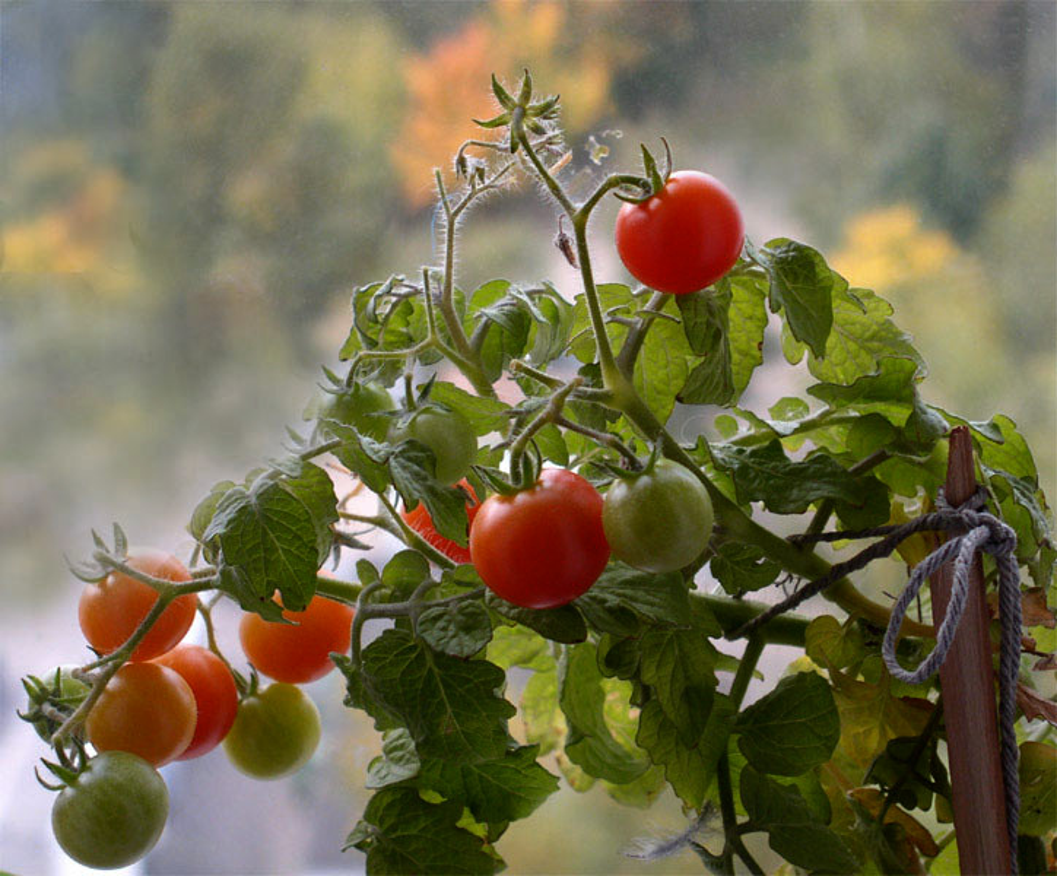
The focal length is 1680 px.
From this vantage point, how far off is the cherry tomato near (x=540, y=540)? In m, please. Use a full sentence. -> Measured from the camera, the cherry tomato near (x=540, y=540) is 0.366 m away.
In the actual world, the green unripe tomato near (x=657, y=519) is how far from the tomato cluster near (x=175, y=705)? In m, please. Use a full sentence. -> The tomato cluster near (x=175, y=705) lies at a distance from the green unripe tomato near (x=657, y=519) of about 0.130 m.
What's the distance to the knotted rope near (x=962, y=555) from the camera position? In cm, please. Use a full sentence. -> The depth of the knotted rope near (x=962, y=555) is 38.2 cm.
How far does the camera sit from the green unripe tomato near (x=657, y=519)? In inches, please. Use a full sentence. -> The distance from the camera to the green unripe tomato near (x=657, y=519) is 14.2 in.
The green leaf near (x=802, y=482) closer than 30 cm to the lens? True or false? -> False
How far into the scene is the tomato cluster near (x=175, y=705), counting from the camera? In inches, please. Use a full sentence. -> The distance from the camera to the tomato cluster near (x=175, y=705) is 16.0 in.
